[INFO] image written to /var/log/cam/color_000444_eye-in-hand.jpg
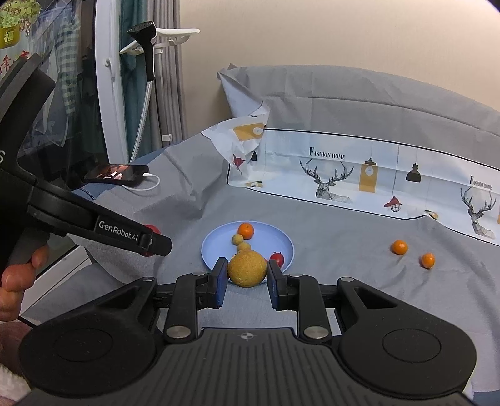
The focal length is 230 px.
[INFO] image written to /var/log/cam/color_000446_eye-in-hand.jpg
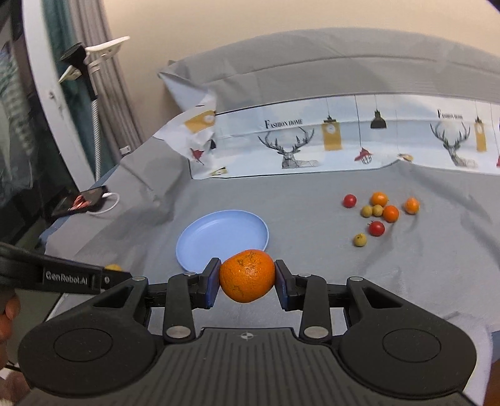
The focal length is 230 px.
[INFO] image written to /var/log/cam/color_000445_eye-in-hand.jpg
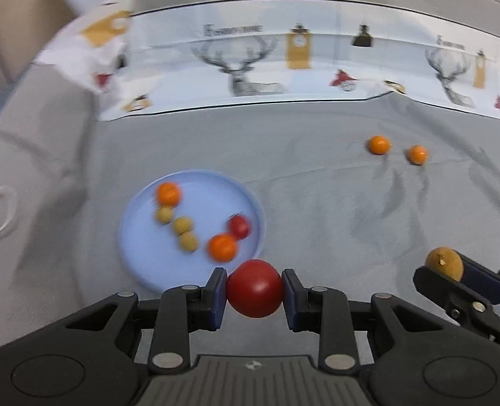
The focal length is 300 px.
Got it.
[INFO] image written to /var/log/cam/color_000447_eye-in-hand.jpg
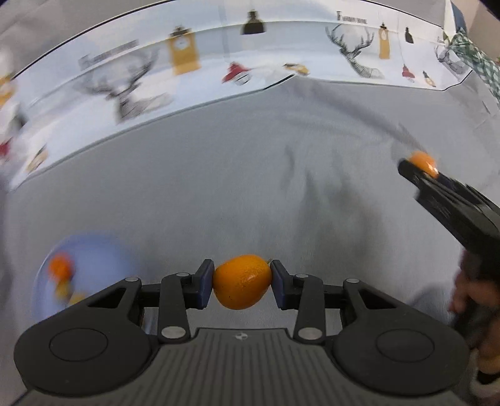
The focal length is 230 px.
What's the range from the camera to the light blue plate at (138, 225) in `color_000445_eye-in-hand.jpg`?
I'd say 394 mm.
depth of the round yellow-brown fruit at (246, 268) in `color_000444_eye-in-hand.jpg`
It's about 125 mm away.
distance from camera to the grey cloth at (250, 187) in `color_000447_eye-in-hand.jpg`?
I'd say 329 mm.
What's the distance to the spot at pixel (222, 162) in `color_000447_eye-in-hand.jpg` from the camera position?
Somewhere near 347 mm.
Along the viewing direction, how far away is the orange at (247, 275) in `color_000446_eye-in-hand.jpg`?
About 117 mm.
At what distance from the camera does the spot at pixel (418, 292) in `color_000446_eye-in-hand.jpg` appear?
That's 295 mm.
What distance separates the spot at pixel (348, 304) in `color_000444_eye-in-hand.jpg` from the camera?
It's roughly 74 mm from the lens.
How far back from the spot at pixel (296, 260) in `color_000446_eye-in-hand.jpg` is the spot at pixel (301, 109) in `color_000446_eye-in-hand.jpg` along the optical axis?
The spot at pixel (301, 109) in `color_000446_eye-in-hand.jpg` is farther by 276 mm.
